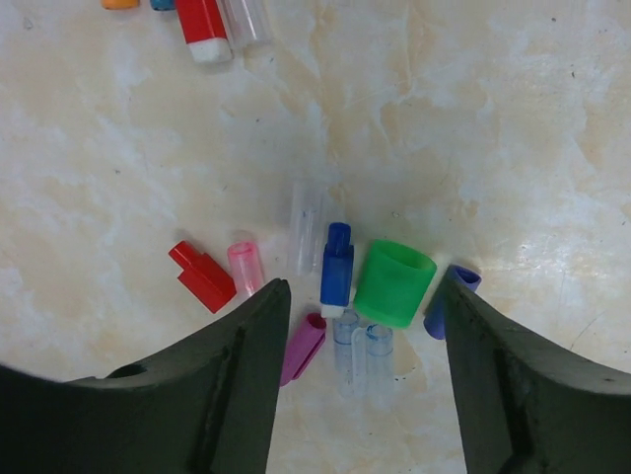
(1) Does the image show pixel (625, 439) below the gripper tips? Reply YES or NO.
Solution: YES.
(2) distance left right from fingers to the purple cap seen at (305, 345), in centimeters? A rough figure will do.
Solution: Just about 3 centimeters left.
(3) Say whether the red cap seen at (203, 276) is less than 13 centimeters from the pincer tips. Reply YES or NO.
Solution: YES.
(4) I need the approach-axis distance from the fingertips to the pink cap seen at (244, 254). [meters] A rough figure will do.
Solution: 0.03 meters ahead.
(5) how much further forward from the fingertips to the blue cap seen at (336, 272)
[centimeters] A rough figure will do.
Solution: 2 centimeters ahead.
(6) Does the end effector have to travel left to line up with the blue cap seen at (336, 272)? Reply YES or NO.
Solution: YES.
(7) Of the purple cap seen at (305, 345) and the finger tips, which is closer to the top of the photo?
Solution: The finger tips are closer to the top edge than the purple cap seen at (305, 345).
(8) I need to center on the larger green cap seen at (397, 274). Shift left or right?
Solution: Right, no doubt.
